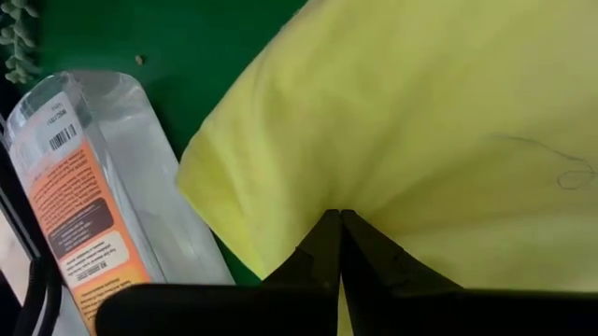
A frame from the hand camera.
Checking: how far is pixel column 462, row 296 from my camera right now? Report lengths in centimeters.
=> 3.4 centimeters.
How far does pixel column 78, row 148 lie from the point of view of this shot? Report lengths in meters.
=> 0.130 meters.
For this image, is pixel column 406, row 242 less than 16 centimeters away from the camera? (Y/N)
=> Y.
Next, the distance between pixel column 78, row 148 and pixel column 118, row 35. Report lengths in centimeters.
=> 8.2 centimeters.
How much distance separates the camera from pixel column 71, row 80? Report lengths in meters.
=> 0.133 meters.
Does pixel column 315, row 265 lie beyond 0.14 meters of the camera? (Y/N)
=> N.
